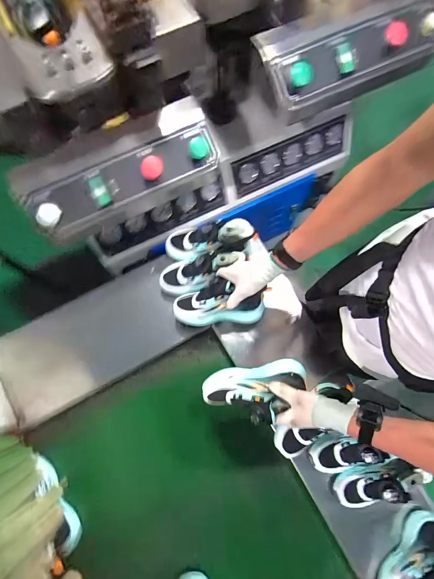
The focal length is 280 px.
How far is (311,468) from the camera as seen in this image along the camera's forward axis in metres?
0.61

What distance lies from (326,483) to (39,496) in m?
0.66

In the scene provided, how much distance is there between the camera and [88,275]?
4.390 ft

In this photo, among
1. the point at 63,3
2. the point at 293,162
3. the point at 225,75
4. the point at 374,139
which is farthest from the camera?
the point at 374,139

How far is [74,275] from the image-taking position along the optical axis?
1306 millimetres

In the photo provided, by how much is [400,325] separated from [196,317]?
1.374 ft

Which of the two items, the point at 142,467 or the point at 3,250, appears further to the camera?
the point at 3,250

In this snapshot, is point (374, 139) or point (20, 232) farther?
point (374, 139)

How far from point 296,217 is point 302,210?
39 millimetres

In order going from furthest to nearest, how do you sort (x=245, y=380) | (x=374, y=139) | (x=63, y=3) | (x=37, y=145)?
(x=374, y=139) > (x=63, y=3) > (x=37, y=145) > (x=245, y=380)

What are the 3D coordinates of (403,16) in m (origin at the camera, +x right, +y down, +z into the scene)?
(0.411, -0.587, 0.696)

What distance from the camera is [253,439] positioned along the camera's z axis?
655mm

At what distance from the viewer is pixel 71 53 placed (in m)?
0.58

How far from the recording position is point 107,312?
75.3 cm

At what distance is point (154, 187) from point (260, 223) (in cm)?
61.1

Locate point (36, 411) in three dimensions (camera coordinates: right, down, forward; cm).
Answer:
(-45.3, 31.0, 66.0)

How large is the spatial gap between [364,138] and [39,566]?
1.93 metres

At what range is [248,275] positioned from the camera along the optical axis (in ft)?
1.96

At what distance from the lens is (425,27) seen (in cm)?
70.6

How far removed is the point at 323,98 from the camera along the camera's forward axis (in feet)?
2.18

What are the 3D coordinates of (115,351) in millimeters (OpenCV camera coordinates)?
(-268, 172, 720)

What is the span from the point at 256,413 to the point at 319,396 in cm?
12.3

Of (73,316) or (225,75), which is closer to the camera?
(73,316)
